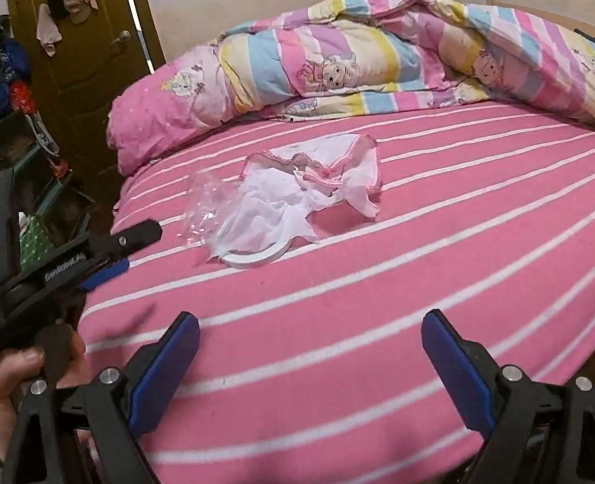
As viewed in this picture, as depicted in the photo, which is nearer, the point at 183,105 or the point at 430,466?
the point at 430,466

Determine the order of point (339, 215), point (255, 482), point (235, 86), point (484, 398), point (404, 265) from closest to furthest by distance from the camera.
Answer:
point (484, 398), point (255, 482), point (404, 265), point (339, 215), point (235, 86)

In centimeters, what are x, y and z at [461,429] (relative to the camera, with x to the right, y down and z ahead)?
(14.8, 17.4, 19.4)

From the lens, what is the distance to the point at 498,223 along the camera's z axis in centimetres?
29.1

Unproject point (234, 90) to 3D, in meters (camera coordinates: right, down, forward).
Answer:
(-0.145, -0.338, 0.581)

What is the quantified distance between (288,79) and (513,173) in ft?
1.584

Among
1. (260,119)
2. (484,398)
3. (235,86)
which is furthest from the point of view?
(260,119)

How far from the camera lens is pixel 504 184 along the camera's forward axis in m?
0.340

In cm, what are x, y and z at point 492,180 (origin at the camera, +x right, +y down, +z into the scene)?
(28.6, -9.0, 35.2)

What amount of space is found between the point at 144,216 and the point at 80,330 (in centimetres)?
21.8

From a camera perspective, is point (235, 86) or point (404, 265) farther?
point (235, 86)

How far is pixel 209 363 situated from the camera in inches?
9.74

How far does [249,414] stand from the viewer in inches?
8.49

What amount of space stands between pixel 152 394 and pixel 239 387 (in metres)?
0.174

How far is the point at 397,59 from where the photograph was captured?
53.7cm

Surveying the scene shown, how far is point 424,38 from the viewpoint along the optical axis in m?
0.511

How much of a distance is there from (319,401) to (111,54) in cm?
176.0

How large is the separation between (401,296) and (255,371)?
15.1 centimetres

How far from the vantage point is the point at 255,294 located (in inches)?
11.62

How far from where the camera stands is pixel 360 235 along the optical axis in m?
0.328

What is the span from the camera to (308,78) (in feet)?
1.845

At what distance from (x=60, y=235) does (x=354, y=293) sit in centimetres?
164.2

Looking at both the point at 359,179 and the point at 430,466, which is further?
the point at 359,179
